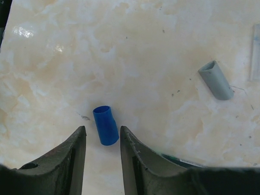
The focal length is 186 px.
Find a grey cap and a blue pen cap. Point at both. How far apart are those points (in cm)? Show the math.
Grey cap: pixel (216, 80), depth ≈ 13.4 cm
Blue pen cap: pixel (105, 125), depth ≈ 15.2 cm
Offset across the image ≈ 8.8 cm
Depth offset = 15.2 − 13.4 = 1.8 cm
Total distance = √(offset across the image² + depth offset²) = √(8.8² + 1.8²) = 9.0 cm
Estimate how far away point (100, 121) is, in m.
0.150
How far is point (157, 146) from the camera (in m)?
0.171
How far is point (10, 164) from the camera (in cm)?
19.0
